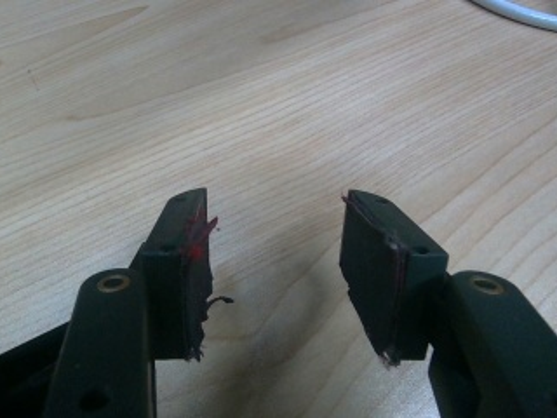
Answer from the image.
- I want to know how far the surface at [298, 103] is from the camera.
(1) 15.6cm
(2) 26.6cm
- 1
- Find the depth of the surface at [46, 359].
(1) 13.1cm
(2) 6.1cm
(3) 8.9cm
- 2
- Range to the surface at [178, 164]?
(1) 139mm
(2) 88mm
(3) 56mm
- 1
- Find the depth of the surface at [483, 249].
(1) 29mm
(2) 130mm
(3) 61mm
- 2
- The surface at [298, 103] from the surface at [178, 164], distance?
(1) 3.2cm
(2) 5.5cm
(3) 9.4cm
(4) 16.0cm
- 2
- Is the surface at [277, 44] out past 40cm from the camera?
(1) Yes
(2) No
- 2
